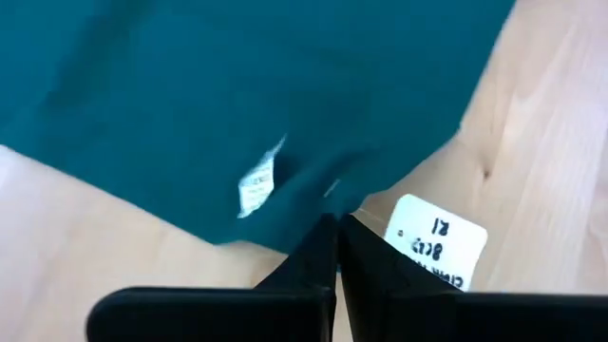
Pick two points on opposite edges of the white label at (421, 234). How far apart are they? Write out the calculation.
Physical size ≈ 4.4 cm
Edge pixels: (390, 220), (476, 260)
Apparent size = √((476 - 390)² + (260 - 220)²) = 95 px
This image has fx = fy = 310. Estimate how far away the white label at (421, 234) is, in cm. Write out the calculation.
Depth = focal length × physical size / apparent size = 310 × 4.4 / 95 = 14.4 cm
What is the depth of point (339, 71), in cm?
15.9
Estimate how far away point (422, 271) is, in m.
0.066
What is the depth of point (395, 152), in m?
0.153
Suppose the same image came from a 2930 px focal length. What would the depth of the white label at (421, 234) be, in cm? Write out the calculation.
Depth = focal length × physical size / apparent size = 2930 × 4.4 / 95 = 135.7 cm
